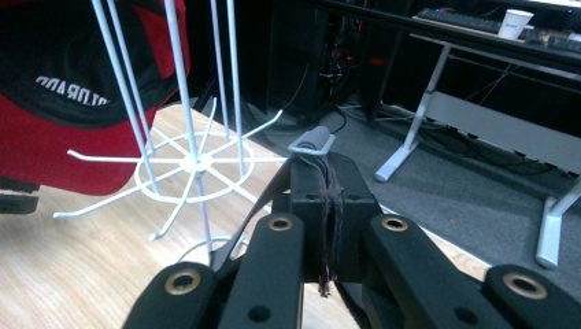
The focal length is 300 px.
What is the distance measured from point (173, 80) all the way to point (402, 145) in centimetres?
162.1

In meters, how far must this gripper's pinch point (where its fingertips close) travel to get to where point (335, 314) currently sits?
0.321

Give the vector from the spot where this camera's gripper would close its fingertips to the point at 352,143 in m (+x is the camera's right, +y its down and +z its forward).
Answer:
(0.363, -0.130, 1.656)

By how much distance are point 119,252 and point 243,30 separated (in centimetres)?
137.1

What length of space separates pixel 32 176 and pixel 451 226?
143.7 cm

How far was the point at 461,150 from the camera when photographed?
1813 millimetres

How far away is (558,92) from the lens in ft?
4.575

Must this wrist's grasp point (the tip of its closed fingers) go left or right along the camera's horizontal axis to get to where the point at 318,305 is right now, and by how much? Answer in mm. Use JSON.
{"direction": "right", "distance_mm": 28}

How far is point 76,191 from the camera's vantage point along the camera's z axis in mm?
335

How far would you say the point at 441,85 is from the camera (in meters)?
1.701

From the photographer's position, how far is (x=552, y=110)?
143.7 centimetres

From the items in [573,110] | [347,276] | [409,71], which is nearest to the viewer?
[347,276]

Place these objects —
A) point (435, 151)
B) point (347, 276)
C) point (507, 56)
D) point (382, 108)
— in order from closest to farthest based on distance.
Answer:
point (347, 276), point (507, 56), point (435, 151), point (382, 108)

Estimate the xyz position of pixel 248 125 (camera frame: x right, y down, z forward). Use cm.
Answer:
(-23.2, -21.7, 167.3)

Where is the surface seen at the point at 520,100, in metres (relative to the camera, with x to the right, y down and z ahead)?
(1.168, -0.322, 1.501)

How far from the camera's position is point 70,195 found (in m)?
0.483

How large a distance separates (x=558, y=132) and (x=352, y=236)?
5.442 ft

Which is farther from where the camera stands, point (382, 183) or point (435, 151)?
point (435, 151)

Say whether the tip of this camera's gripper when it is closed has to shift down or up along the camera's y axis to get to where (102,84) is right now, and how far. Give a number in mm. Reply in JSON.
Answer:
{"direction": "up", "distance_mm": 96}

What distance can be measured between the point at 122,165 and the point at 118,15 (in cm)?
16.2

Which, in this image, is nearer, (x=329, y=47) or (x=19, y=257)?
(x=19, y=257)

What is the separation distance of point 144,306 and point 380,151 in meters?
1.774

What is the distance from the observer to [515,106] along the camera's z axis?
152.4 centimetres

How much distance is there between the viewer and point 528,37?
102.4cm

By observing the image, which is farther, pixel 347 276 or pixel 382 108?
pixel 382 108

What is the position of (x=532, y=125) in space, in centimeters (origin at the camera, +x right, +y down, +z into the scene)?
(108.1, -17.2, 131.8)

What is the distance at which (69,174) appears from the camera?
325 millimetres
